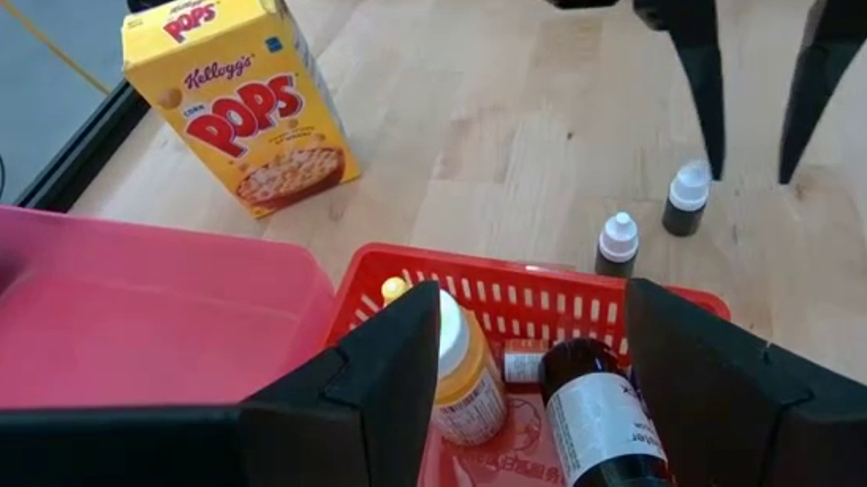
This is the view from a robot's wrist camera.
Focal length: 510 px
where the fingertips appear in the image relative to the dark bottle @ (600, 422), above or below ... Above
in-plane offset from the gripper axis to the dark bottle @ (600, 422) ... Right 30 mm / down 72 mm
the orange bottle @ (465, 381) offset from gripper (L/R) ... Left 16 mm
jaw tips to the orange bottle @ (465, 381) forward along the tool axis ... 40 mm
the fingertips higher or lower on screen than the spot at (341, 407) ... Higher
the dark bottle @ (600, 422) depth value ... 173 mm
